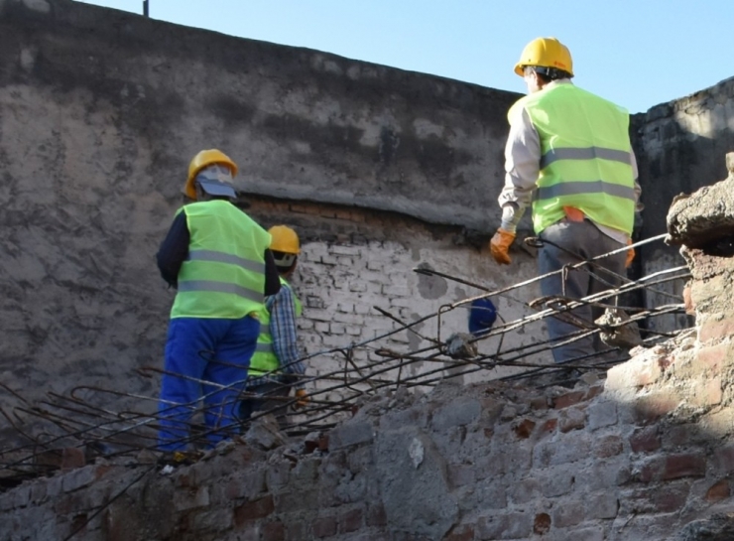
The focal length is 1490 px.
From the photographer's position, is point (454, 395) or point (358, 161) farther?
point (358, 161)

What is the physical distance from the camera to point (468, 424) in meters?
5.41

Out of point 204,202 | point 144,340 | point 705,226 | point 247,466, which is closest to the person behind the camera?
point 705,226

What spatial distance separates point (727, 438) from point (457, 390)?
1418 mm

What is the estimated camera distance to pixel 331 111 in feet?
36.5

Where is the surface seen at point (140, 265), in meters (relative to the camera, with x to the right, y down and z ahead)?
(-1.55, -0.03, 10.16)

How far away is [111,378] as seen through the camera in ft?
32.6

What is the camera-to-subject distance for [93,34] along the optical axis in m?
10.3

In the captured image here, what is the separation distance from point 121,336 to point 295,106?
222 cm

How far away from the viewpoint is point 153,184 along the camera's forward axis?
10336mm

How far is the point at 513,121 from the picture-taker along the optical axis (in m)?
7.27

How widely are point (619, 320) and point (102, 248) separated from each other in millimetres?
5266

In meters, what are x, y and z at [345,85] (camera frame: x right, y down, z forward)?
(-0.16, -1.39, 11.20)

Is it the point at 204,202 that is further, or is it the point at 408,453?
the point at 204,202

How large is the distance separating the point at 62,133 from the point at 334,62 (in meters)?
2.19

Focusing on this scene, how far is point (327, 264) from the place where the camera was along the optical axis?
422 inches

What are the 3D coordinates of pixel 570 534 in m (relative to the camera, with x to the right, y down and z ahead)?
(0.66, 0.86, 4.84)

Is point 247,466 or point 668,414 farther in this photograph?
point 247,466

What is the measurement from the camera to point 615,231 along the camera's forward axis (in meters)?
7.10

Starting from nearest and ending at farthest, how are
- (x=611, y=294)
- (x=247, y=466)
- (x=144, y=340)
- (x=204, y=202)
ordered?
1. (x=611, y=294)
2. (x=247, y=466)
3. (x=204, y=202)
4. (x=144, y=340)

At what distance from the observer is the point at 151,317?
10133 millimetres

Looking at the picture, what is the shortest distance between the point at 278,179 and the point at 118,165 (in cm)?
120

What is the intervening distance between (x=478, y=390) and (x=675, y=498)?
1.15 meters
